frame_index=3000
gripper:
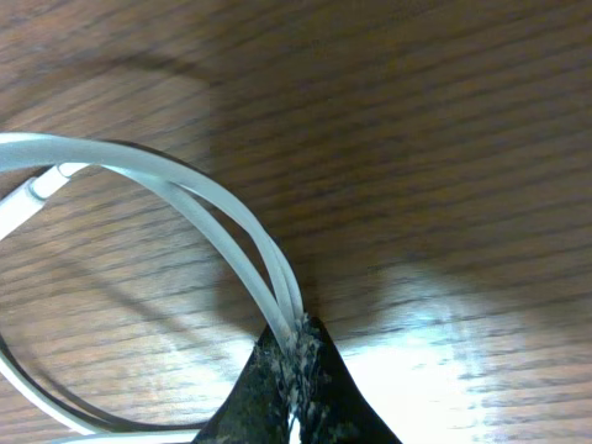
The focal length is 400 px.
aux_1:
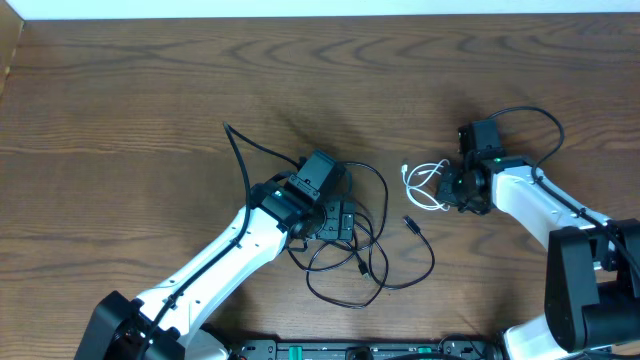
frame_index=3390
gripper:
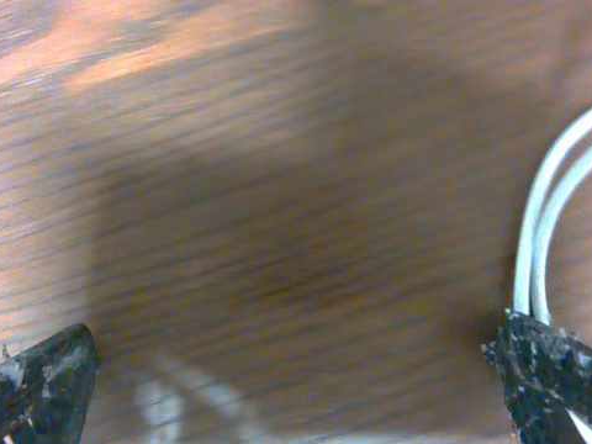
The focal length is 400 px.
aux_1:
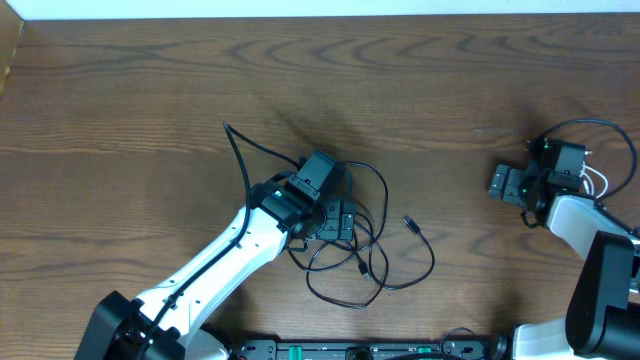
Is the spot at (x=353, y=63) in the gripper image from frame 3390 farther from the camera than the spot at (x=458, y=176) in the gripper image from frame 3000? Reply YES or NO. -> YES
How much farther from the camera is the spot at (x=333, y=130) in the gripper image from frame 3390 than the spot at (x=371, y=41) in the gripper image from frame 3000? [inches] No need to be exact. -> 1 inch
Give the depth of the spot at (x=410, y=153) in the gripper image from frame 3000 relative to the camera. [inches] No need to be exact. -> 3 inches
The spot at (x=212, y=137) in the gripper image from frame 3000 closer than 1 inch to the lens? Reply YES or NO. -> NO
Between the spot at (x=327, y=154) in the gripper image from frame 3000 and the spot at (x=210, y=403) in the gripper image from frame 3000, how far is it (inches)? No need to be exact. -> 3 inches
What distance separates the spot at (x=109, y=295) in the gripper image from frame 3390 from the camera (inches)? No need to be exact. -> 4 inches
